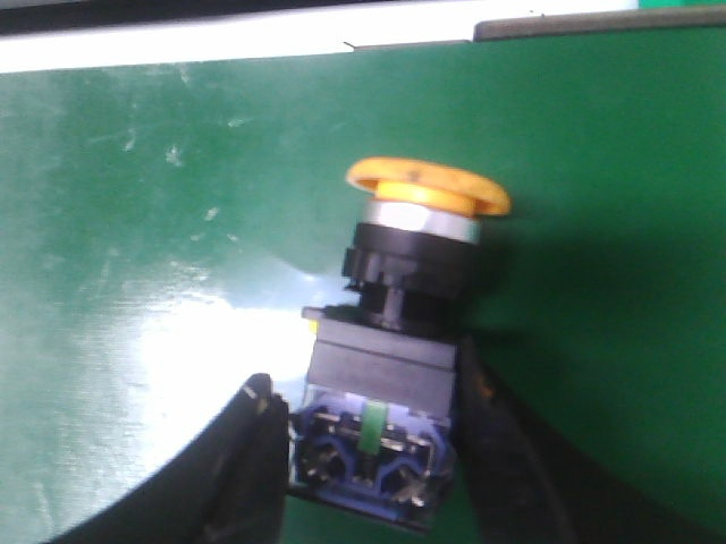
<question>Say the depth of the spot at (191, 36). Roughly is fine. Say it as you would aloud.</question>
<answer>one hundred sixty-eight millimetres</answer>
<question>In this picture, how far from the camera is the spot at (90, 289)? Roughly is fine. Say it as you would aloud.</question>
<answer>one hundred fifty-eight millimetres</answer>
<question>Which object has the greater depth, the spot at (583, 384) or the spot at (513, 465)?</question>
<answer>the spot at (583, 384)</answer>
